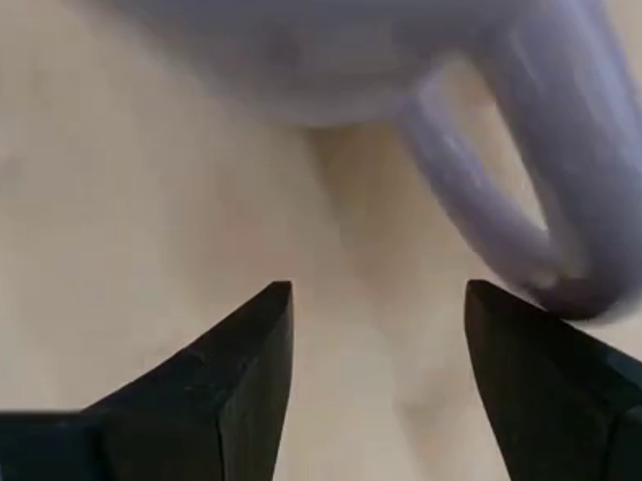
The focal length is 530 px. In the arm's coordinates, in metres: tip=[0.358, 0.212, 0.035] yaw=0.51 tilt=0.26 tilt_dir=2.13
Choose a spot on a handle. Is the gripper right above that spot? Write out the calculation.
Handle: at (611, 166)
Going straight down, the gripper lands at: (375, 259)
Error right in the image ≈ 0.030 m
Error up in the image ≈ 0.028 m
Image right, in the arm's axes = (cos(yaw), sin(yaw)) = (cos(0.51), sin(0.51)) = (0.873, 0.488)
Image up, in the arm's axes = (-sin(yaw), cos(yaw)) = (-0.488, 0.873)
Move = error right × image right + error up × image up = 0.030 × (0.873, 0.488) + 0.028 × (-0.488, 0.873) = (0.013, 0.039) m
Target = tip + move = (0.358, 0.212) + (0.013, 0.039) = (0.371, 0.251) m
Length of the move = √(0.013² + 0.039²) = 0.041 m
Lined up (within 0.02 m)? 0.041 ≥ 0.02, so no
